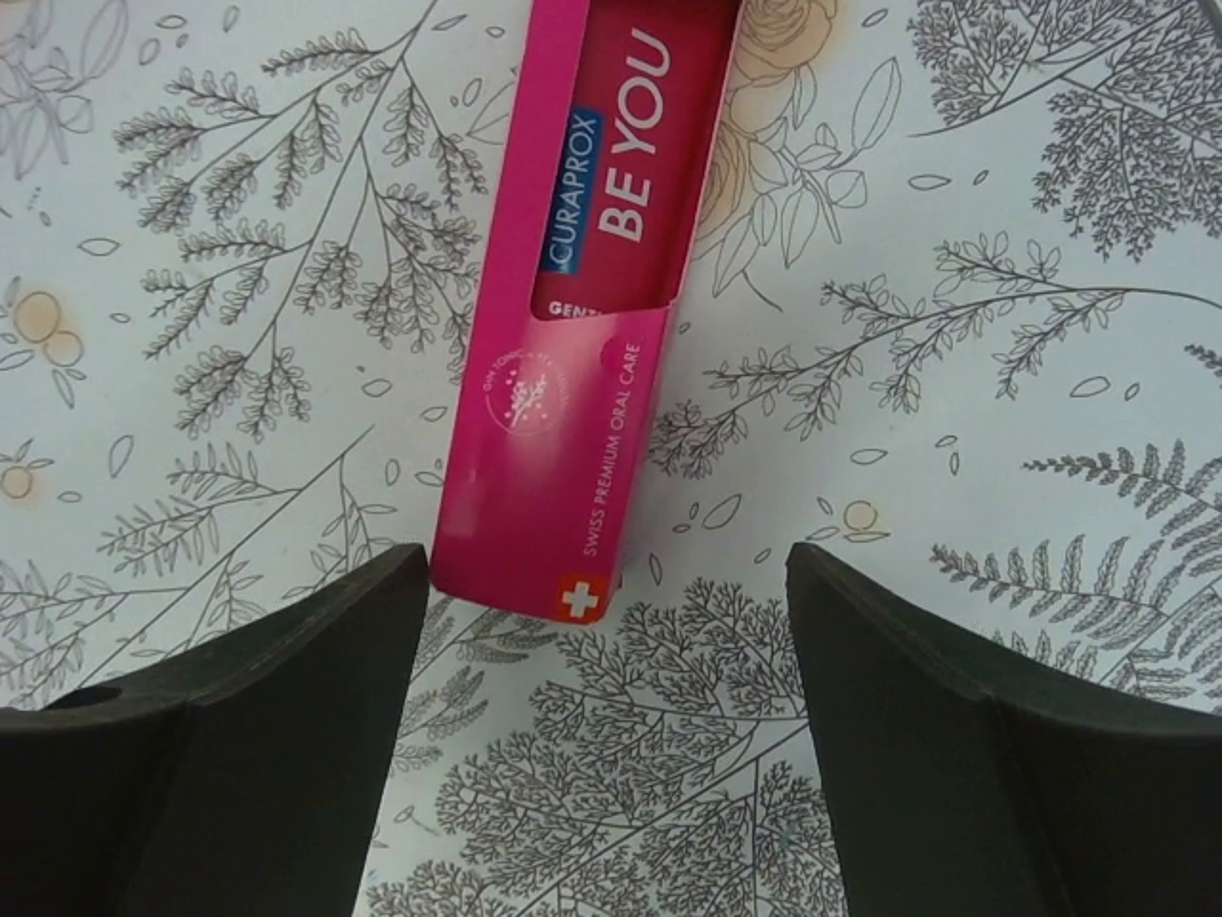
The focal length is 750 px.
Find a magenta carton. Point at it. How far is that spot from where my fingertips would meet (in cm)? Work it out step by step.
Where the fingertips would meet: pixel (604, 563), depth ≈ 14.9 cm
Magenta carton: pixel (621, 86), depth ≈ 14.1 cm
Forward = object depth - fingertip depth = 14.1 - 14.9 = -0.8 cm
Right of the fingertips ≈ 0.3 cm
Down from the fingertips ≈ -9.1 cm
Straight-line distance = √(forward² + right² + down²) = √((-0.8)² + 0.3² + (-9.1)²) = 9.1 cm
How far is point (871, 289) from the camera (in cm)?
17.0
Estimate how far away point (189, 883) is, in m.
0.070
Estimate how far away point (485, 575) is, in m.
0.144
